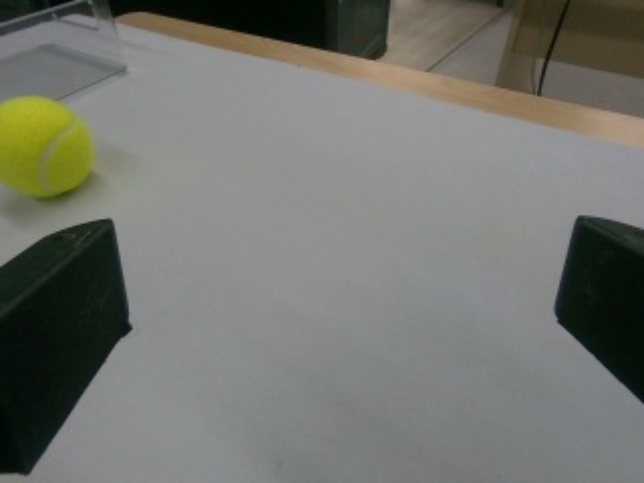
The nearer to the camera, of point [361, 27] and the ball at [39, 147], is the ball at [39, 147].
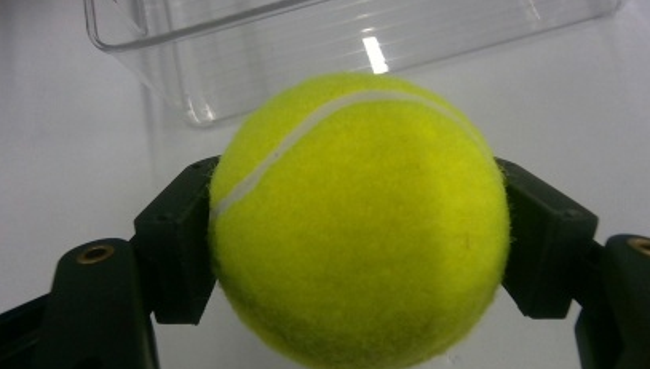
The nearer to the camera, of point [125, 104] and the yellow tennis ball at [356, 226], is the yellow tennis ball at [356, 226].
